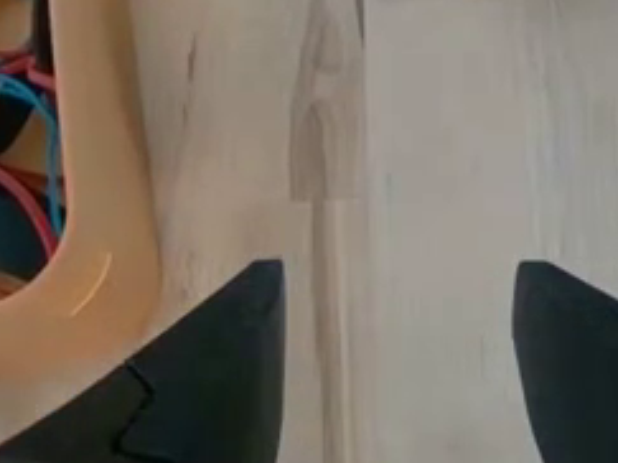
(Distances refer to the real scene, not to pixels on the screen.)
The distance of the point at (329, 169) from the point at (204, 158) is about 3.8 centimetres.
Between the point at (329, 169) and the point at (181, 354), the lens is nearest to the point at (181, 354).
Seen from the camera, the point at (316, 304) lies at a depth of 22.1 centimetres.
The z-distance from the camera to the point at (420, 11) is 24.2 centimetres.
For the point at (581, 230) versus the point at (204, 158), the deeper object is the point at (204, 158).
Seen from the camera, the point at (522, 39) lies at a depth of 23.2 centimetres.
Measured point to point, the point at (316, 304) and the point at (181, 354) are 14.4 centimetres apart.
